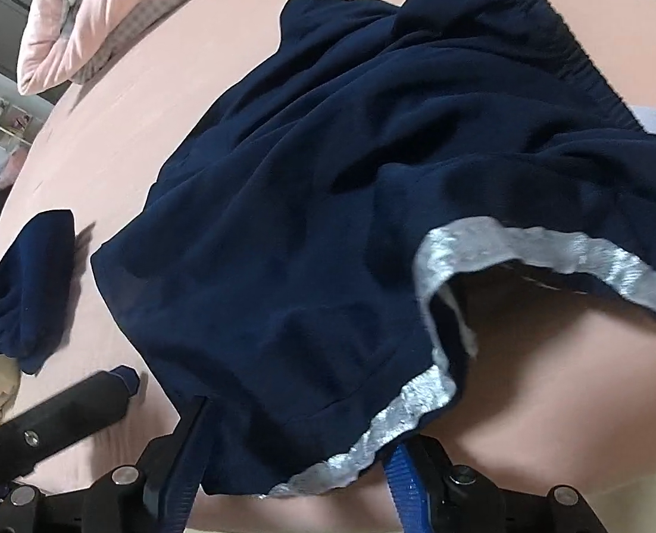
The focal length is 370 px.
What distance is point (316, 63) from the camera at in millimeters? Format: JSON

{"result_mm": 199}

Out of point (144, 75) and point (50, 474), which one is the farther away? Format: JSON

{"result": "point (144, 75)"}

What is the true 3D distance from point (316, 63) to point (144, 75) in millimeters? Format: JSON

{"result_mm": 468}

